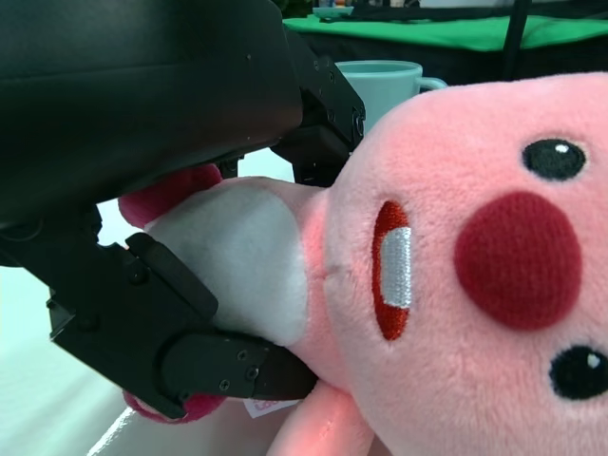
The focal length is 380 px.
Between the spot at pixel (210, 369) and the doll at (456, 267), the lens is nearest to the doll at (456, 267).
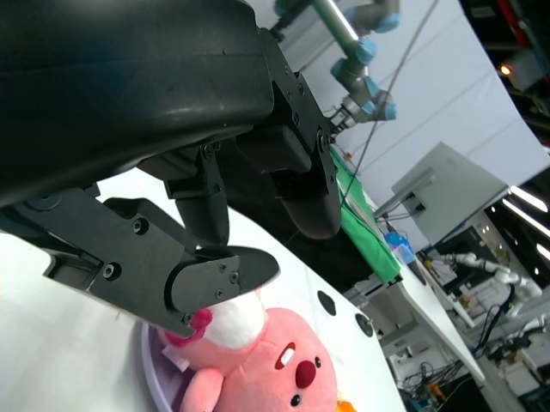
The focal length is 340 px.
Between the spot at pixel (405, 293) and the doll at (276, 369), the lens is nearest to the doll at (276, 369).
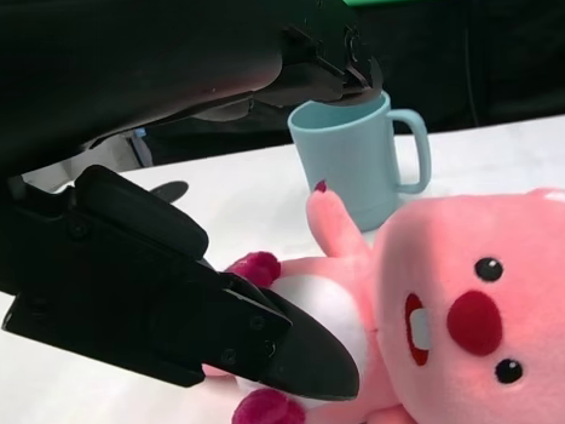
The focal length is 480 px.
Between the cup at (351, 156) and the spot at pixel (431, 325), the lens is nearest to the spot at pixel (431, 325).
